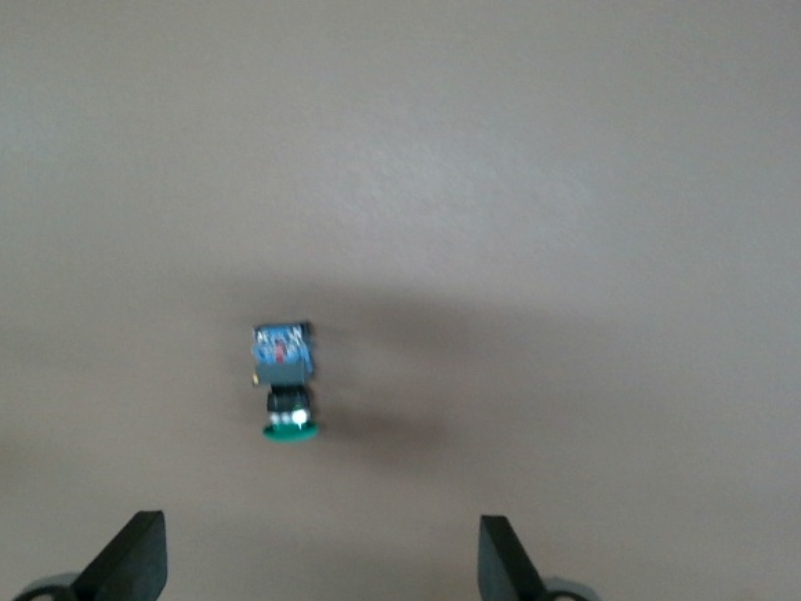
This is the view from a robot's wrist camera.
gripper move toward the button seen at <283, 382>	Left by 4 centimeters, up by 1 centimeter, forward by 19 centimeters
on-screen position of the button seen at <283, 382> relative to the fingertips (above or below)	Above
